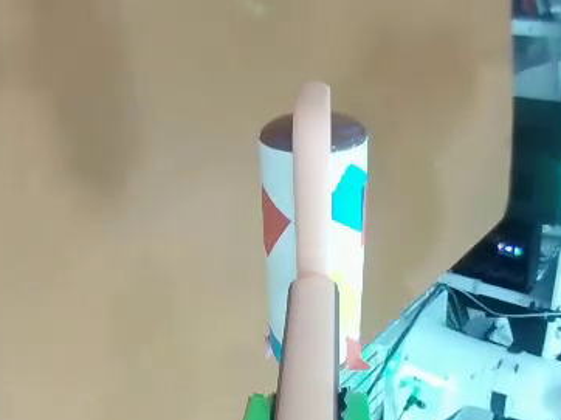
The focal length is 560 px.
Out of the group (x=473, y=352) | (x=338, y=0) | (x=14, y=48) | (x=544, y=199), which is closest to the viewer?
(x=14, y=48)

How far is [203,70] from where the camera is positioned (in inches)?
15.07

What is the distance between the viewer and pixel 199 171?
0.396 metres

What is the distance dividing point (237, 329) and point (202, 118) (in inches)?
6.92

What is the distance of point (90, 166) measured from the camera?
1.077ft

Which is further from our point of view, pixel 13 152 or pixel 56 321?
pixel 56 321

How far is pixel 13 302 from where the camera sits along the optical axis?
29.8 cm

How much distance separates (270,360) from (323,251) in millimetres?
334

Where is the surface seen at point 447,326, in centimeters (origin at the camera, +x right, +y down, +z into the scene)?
(29.4, 20.1, 94.5)

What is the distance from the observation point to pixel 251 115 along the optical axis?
42.7 centimetres

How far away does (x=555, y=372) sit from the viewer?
2.644 ft

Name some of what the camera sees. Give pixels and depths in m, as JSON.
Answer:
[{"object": "roller", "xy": [313, 239], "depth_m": 0.180}, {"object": "worktop", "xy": [37, 208], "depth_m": 0.304}]

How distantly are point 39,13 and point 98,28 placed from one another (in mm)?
40

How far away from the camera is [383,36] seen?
54.8 cm

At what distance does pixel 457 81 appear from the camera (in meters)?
0.705

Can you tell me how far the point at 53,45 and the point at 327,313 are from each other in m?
0.229

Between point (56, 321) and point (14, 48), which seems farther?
point (56, 321)

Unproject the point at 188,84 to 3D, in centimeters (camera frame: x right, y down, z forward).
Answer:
(-6.3, -8.7, 37.6)
